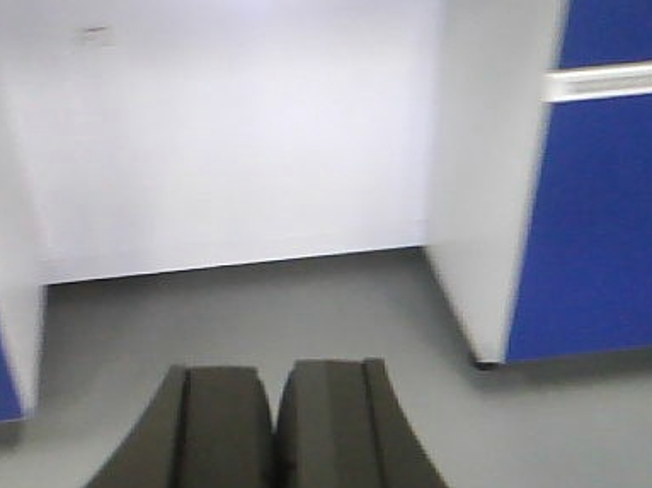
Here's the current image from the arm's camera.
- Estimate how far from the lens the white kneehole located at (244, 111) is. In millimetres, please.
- The depth is 1287mm.
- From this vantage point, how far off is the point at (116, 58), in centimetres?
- That's 118.9cm.
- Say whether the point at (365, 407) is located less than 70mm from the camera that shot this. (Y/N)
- N
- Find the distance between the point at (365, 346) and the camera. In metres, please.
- Roughly 1.351m.
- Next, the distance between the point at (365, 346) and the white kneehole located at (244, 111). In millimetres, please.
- I get 417mm.
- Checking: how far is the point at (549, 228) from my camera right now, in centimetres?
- I'd estimate 108.2cm.
